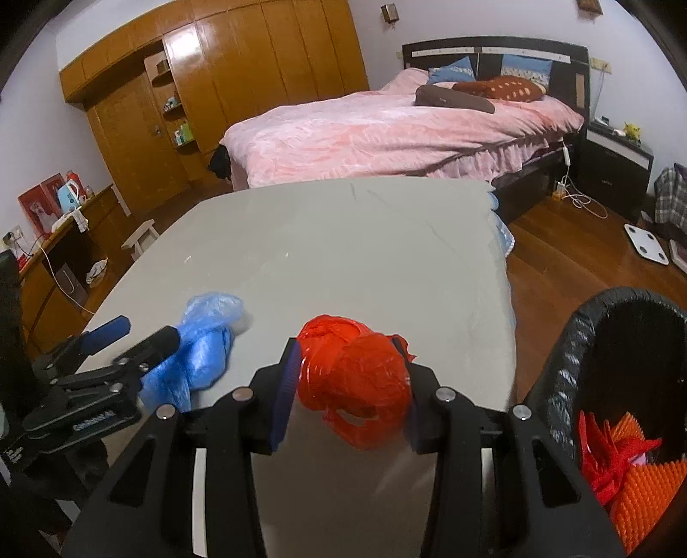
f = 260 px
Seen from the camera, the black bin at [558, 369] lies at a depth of 10.0 cm.
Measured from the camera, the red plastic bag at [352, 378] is 9.5 cm away.
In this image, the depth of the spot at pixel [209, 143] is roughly 237.2 cm.
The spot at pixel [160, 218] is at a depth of 231.6 cm.
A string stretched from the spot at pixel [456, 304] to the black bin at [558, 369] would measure 9.5 cm.
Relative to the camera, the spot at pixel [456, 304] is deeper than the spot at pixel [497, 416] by 11.6 cm.
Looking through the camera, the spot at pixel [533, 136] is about 78.7 cm away.
